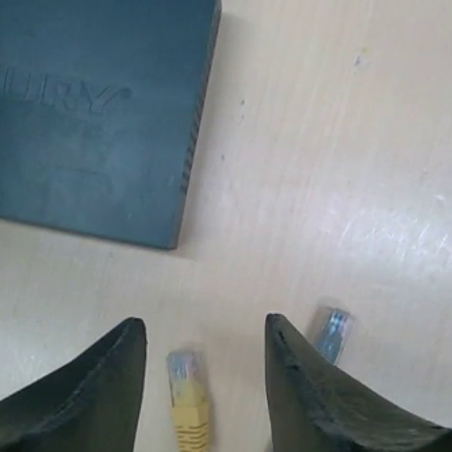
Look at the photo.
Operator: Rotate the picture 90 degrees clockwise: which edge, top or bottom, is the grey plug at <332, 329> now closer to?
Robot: bottom
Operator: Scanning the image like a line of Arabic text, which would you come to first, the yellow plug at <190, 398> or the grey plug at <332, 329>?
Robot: the grey plug
